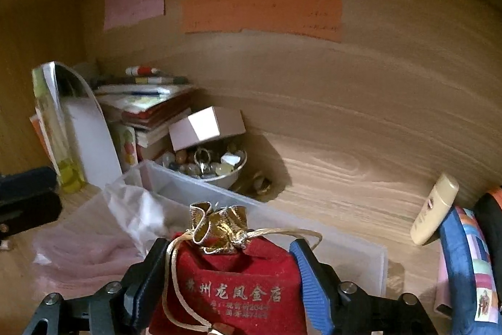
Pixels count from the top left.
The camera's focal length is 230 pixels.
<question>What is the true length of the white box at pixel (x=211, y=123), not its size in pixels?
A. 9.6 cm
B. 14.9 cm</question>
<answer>A</answer>
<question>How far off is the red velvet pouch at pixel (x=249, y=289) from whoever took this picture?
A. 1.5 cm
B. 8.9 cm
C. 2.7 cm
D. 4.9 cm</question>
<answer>B</answer>
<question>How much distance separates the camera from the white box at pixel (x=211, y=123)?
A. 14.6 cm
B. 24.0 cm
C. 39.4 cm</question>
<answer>B</answer>
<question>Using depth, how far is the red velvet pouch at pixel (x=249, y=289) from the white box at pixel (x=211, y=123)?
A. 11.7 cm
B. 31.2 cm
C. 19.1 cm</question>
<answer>C</answer>
